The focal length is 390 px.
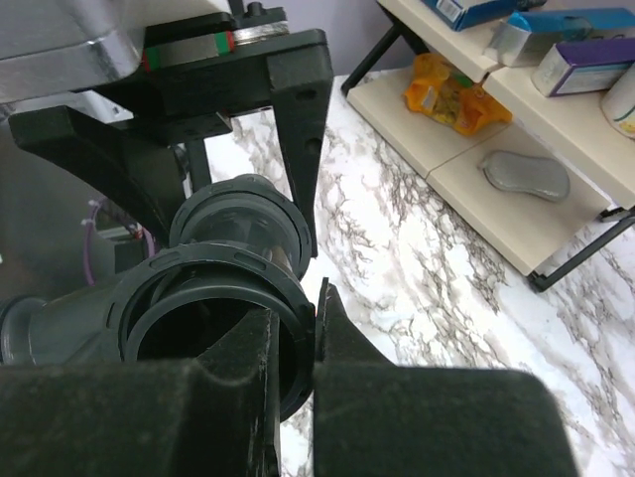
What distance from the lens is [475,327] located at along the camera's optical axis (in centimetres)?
58.1

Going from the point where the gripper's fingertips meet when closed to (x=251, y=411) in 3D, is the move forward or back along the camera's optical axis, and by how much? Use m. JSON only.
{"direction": "back", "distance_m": 0.082}

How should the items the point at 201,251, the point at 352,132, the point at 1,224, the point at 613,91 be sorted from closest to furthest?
the point at 201,251
the point at 613,91
the point at 1,224
the point at 352,132

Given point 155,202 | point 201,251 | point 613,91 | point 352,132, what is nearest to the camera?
point 201,251

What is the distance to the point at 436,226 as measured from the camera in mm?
658

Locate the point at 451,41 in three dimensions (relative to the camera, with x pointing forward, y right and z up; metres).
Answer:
(0.520, 0.178, 0.268)

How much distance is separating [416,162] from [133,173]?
59.5cm

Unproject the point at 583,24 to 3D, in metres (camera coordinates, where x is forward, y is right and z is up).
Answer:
(0.491, 0.336, 0.275)

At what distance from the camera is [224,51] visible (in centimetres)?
12.6

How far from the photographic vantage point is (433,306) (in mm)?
591

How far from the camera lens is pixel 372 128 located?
0.748m

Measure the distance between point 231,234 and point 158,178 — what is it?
5.9 centimetres

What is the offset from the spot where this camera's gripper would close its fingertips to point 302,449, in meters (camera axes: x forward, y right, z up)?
(0.336, -0.016, -0.242)

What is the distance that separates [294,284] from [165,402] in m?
0.082

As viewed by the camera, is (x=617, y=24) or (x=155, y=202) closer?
(x=155, y=202)

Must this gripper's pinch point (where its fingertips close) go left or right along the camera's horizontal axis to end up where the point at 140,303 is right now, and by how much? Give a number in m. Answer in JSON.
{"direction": "left", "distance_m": 0.050}

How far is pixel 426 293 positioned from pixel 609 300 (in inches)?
12.13

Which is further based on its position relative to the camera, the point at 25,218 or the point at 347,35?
the point at 347,35

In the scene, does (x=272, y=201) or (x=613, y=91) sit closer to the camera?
(x=272, y=201)

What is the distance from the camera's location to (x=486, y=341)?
57.2 cm

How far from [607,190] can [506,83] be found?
0.175m

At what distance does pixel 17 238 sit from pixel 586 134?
2.594ft

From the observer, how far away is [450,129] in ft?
2.395

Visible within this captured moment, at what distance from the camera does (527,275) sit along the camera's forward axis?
61.0 centimetres

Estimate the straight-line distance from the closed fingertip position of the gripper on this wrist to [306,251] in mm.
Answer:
50

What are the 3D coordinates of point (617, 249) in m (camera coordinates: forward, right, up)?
(0.672, 0.520, -0.016)

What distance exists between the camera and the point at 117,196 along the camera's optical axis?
169mm
